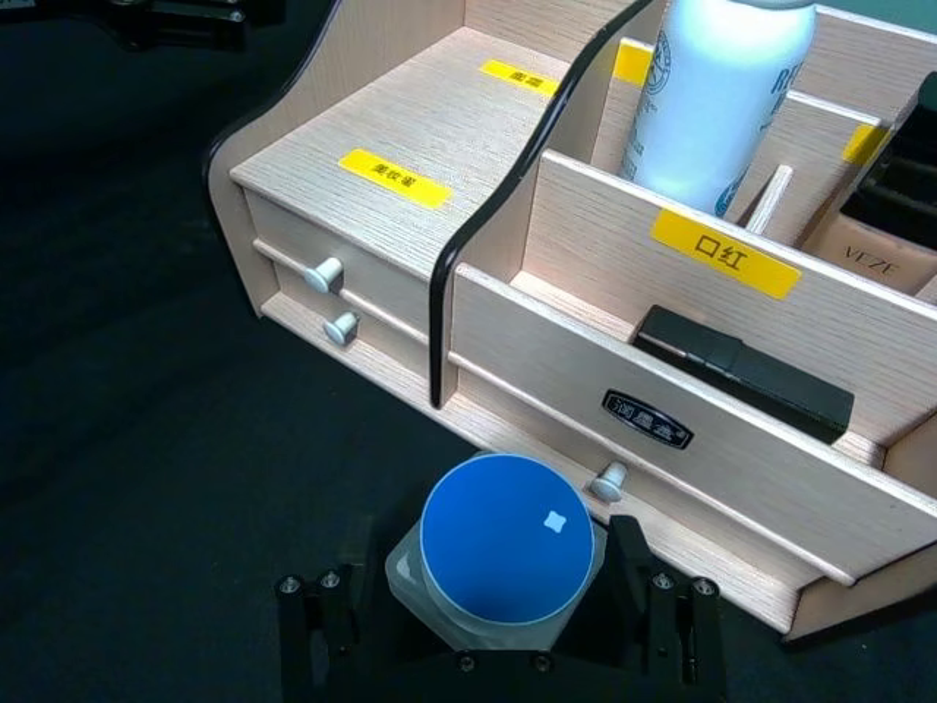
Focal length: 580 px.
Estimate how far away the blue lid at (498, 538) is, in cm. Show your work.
Physical span: about 5.2 cm
Opposite edges: (420, 538), (593, 538)
Apparent span = 593 - 420 = 173 px
Depth = focal length * physical span / apparent span = 580 * 5.2 / 173 = 17.4 cm
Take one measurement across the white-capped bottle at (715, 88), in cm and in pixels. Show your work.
Physical span: about 4.2 cm
Opposite edges: (651, 62), (775, 114)
Apparent span = sqrt((775 - 651)^2 + (114 - 62)^2) = 134 px
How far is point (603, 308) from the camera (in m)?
0.243
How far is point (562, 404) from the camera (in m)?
0.210
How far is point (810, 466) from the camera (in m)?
0.160
